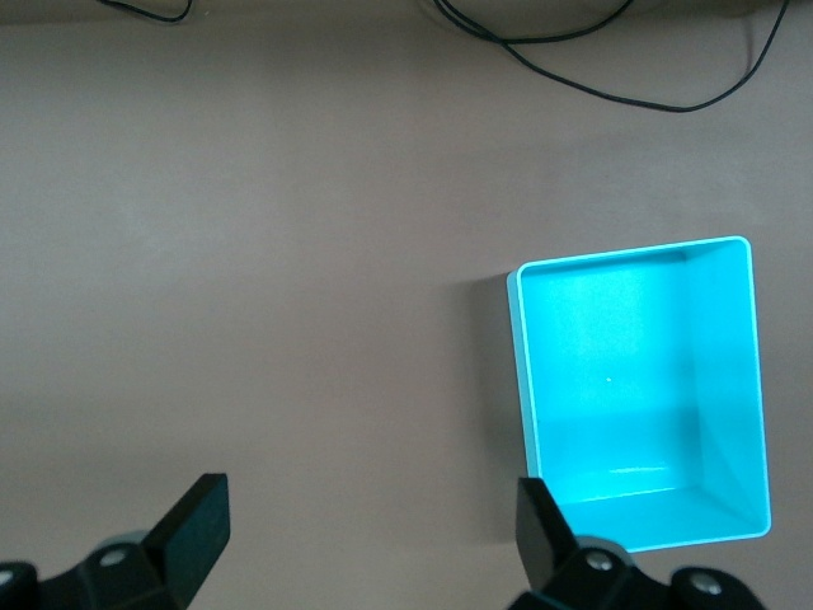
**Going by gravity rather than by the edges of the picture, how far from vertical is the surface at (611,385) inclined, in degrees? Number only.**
90

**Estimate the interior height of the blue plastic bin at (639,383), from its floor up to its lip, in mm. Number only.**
95

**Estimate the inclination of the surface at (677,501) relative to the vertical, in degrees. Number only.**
4

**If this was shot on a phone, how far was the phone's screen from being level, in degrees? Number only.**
4

